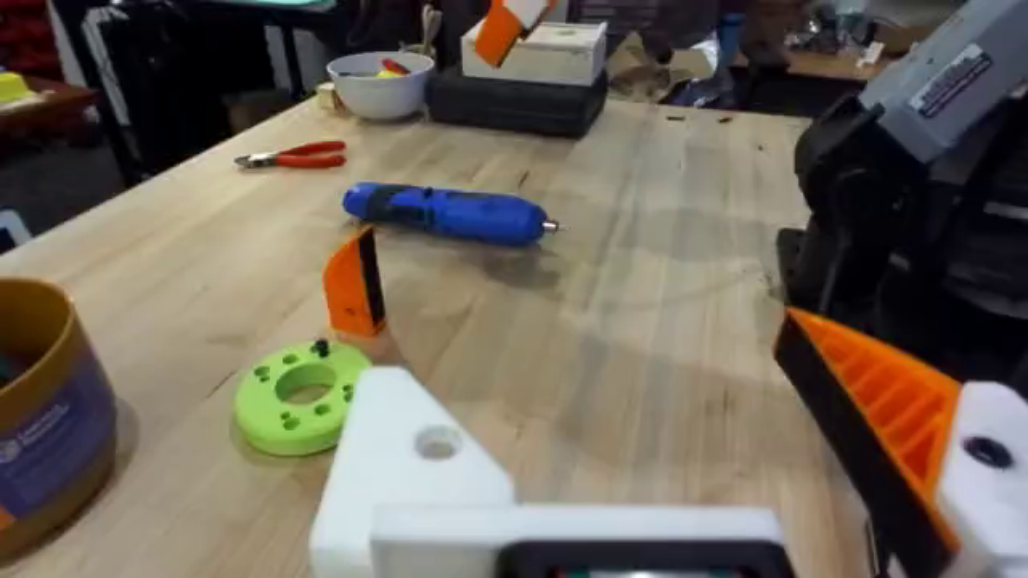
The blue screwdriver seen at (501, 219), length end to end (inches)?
About 8.6 inches
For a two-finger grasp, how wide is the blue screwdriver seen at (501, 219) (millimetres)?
About 43 millimetres
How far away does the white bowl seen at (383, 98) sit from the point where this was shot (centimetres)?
About 81.1 centimetres
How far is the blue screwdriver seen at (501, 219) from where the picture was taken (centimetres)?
About 53.3 centimetres
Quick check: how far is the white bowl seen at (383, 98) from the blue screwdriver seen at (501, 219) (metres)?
About 0.383 metres
